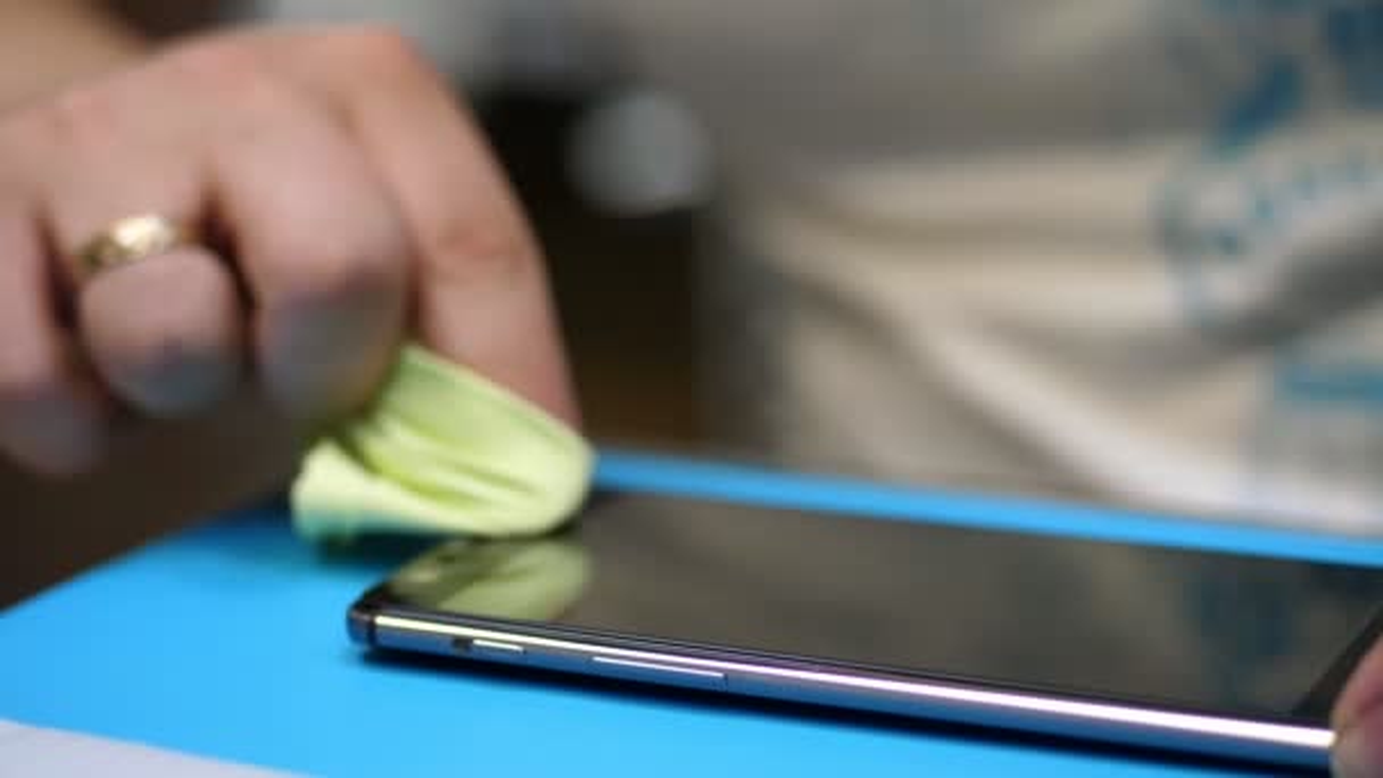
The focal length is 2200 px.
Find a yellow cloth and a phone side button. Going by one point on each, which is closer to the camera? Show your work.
Yellow cloth: pixel (442, 460), depth: about 38.6 cm
Phone side button: pixel (660, 674), depth: about 33.1 cm
Comparison: 33.1 < 38.6
Closer to the camera: phone side button
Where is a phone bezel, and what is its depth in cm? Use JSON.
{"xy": [849, 685], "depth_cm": 32.1}
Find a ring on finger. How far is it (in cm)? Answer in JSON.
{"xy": [135, 242], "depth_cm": 36.5}
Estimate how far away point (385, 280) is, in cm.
37.2
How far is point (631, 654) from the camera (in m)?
0.332
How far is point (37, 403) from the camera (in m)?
0.366
